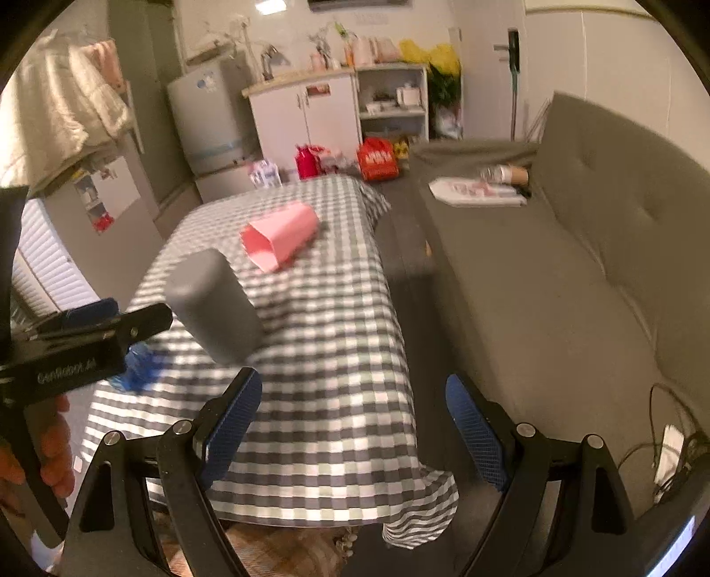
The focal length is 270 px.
From the look of it, the gray cup at pixel (205, 295) is 196 millimeters from the camera.
The estimated length of the pink cup at pixel (272, 239) is 110 millimeters.
